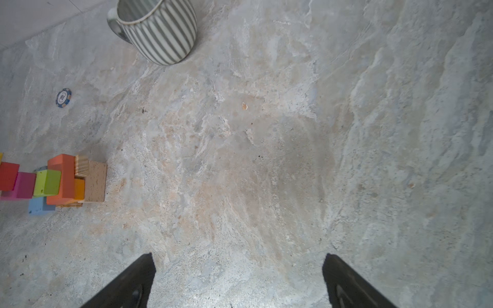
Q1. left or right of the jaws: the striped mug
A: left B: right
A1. A

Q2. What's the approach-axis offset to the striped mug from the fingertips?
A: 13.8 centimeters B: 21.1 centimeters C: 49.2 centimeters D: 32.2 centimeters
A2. B

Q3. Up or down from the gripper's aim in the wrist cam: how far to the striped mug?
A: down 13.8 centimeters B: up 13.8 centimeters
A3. B

